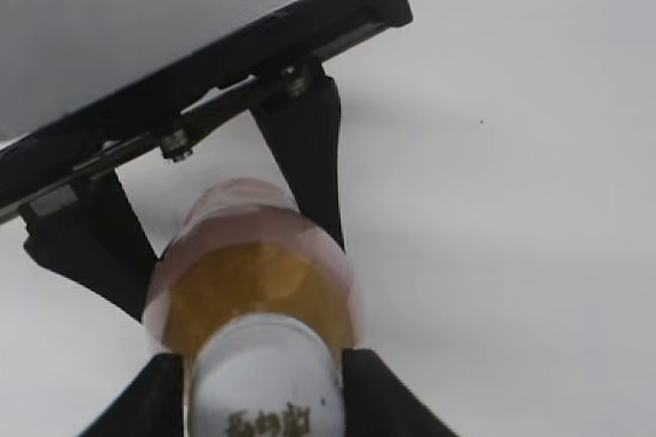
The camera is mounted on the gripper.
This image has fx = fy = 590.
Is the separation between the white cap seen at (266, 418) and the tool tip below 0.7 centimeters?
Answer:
No
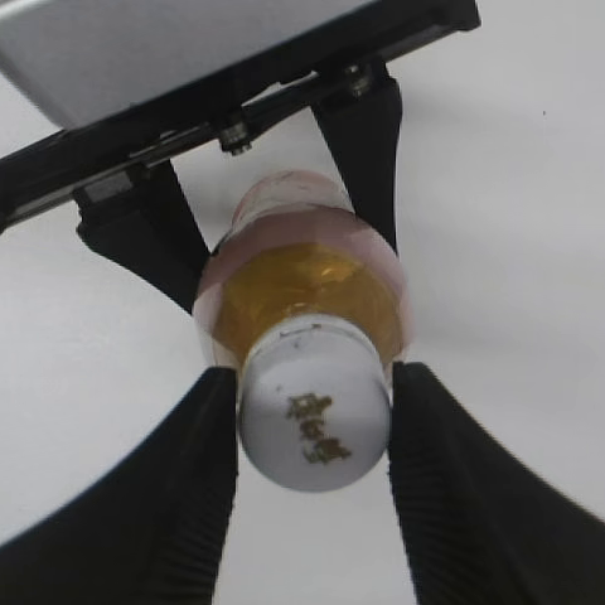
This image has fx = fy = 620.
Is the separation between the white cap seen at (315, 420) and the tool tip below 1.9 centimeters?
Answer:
Yes
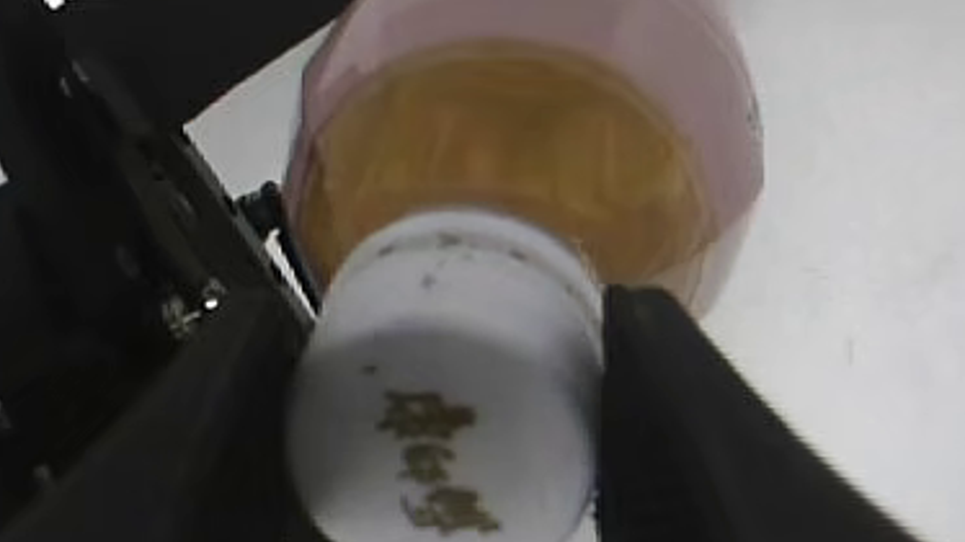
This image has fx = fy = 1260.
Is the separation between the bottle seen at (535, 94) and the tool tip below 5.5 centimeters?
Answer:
Yes
